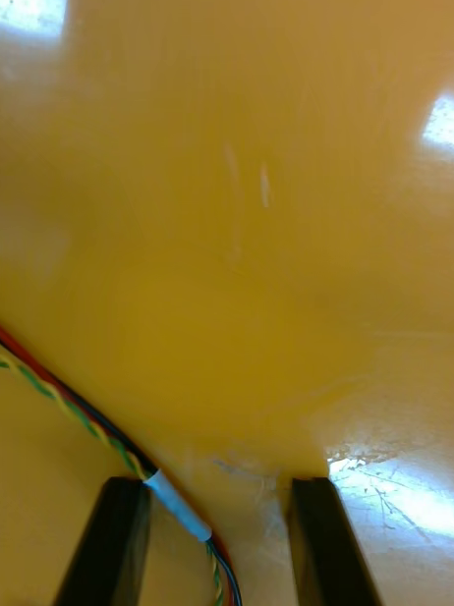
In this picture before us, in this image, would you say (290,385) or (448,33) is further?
(290,385)

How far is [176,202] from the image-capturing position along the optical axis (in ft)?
0.26

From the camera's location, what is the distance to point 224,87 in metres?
0.07

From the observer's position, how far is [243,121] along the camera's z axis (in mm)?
75

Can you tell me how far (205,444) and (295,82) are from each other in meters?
0.08

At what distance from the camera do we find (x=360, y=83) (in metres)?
0.07

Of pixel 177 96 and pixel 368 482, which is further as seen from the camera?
pixel 368 482

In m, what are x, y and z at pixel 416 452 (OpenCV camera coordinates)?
(0.048, 0.038, 0.098)

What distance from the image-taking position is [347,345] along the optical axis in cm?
8.9

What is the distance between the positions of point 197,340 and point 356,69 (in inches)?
2.49

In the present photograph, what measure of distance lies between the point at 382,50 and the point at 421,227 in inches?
1.36

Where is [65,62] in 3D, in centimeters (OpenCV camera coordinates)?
(-3.1, -4.6, 7.2)

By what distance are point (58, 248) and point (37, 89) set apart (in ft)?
0.10

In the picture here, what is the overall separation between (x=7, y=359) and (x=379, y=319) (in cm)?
8.6

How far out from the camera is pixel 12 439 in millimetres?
97

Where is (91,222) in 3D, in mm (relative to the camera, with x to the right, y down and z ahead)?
(-28, -17, 81)

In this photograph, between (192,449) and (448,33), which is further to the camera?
(192,449)

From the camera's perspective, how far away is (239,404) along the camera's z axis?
0.09 metres

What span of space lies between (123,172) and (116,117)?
0.034 feet

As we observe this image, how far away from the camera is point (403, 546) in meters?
0.11

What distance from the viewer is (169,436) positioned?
0.10 metres
